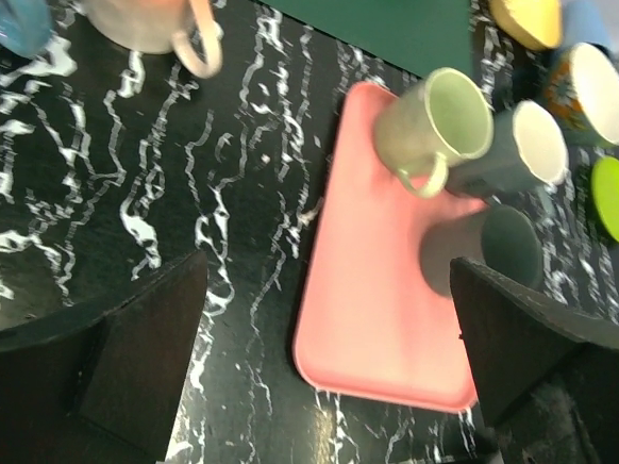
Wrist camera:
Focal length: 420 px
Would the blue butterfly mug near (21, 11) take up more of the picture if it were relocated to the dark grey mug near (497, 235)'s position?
no
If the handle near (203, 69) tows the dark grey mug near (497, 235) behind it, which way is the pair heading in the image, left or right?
left
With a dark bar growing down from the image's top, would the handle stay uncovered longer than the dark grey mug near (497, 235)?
no
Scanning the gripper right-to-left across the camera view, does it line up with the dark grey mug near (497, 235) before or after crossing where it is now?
before
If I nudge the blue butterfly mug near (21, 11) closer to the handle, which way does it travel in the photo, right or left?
right
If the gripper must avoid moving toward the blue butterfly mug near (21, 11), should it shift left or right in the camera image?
right
